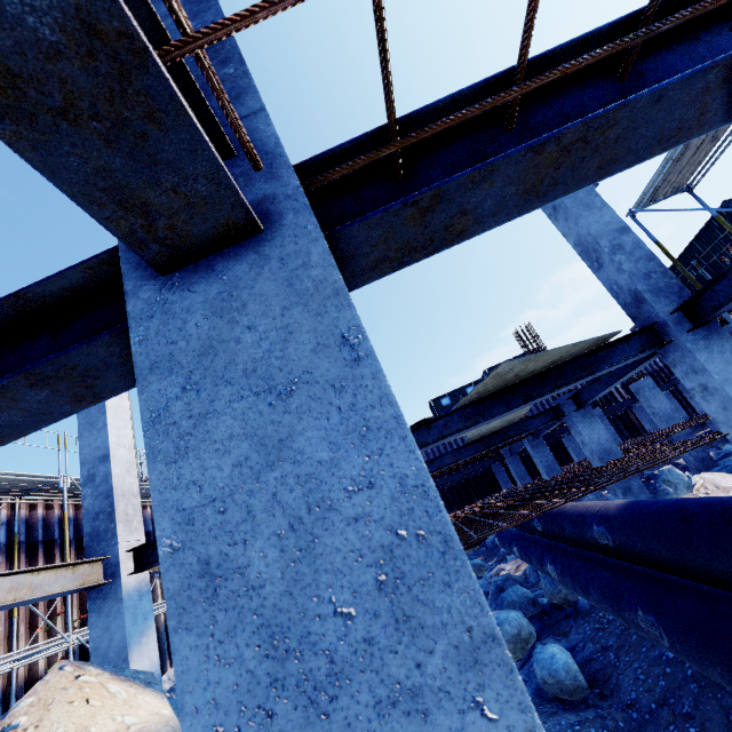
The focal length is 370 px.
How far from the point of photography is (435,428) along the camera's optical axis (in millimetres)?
5996

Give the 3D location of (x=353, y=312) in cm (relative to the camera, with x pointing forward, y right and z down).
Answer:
(92, -3, -13)

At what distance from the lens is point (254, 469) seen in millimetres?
819

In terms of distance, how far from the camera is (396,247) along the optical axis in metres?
1.35

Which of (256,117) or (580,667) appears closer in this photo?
(256,117)

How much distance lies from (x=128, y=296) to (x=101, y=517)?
6.93 m

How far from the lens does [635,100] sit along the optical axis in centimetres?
116

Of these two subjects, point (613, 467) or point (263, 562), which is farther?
point (613, 467)

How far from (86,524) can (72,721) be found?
15.2ft

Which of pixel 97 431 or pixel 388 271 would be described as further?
pixel 97 431

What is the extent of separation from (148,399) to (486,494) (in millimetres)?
30060

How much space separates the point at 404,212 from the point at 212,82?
2.05 feet

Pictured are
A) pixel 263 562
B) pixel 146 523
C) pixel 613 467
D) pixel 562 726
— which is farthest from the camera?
pixel 146 523

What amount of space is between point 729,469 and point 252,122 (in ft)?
53.0

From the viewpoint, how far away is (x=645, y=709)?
4762 millimetres

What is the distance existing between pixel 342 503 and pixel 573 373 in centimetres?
618

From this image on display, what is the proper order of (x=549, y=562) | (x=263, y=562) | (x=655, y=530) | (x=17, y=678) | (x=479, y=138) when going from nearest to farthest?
(x=263, y=562)
(x=479, y=138)
(x=655, y=530)
(x=549, y=562)
(x=17, y=678)

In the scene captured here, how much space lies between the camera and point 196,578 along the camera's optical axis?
76 centimetres

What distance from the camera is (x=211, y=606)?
2.41 feet

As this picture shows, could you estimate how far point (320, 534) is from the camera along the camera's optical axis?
0.75 meters

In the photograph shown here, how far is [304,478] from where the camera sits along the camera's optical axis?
79 cm

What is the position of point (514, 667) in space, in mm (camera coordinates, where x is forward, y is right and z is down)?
(617, 250, 508)

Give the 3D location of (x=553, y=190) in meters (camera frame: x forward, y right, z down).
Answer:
(1.40, 0.71, -0.67)
